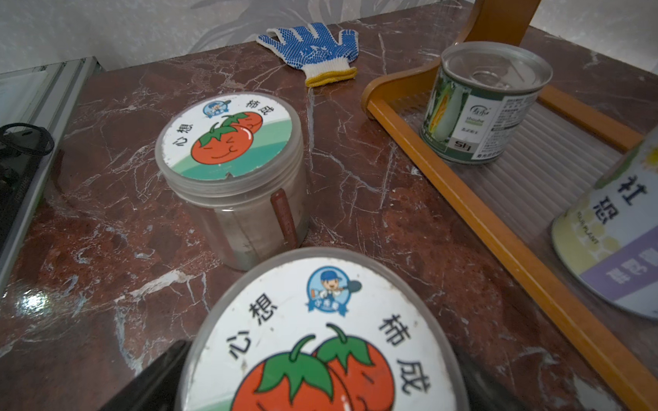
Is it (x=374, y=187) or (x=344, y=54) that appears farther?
(x=344, y=54)

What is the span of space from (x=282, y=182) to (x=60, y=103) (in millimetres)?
409

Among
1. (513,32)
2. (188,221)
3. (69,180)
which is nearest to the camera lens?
(188,221)

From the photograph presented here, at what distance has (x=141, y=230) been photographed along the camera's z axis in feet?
0.688

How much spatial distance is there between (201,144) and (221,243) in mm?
60

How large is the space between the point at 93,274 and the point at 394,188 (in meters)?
0.250

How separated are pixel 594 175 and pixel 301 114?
0.284 m

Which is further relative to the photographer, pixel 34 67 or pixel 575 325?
pixel 34 67

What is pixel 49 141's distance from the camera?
0.272 metres

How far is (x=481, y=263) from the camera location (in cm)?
19.2

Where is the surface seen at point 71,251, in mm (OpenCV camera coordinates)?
(-210, 35, 198)

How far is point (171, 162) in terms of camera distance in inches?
5.23

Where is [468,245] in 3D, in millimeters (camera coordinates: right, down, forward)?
(104, 28, 201)

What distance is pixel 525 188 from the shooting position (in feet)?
0.762

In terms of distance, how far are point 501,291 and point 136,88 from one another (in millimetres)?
477

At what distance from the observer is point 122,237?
8.10 inches

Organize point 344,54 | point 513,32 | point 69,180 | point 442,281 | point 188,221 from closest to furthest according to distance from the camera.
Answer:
point 442,281, point 188,221, point 69,180, point 513,32, point 344,54

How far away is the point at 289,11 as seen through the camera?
498mm

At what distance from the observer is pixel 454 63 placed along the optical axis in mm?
209

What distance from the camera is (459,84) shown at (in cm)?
19.4

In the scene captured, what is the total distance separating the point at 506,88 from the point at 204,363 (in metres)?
0.225

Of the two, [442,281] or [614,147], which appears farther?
[614,147]

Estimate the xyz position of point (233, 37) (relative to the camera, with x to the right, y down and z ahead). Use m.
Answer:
(-0.185, -0.305, 0.489)
